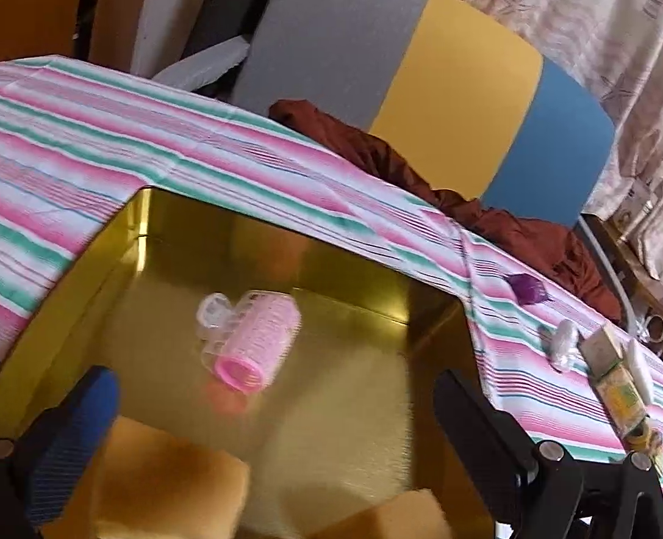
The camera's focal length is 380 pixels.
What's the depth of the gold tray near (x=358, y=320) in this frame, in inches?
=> approximately 12.3 inches
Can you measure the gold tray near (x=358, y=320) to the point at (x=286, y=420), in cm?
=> approximately 11.3 centimeters
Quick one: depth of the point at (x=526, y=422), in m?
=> approximately 0.312 meters
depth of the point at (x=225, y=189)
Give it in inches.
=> approximately 14.2 inches
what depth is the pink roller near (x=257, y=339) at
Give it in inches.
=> approximately 8.7 inches
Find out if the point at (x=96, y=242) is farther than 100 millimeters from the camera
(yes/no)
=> yes
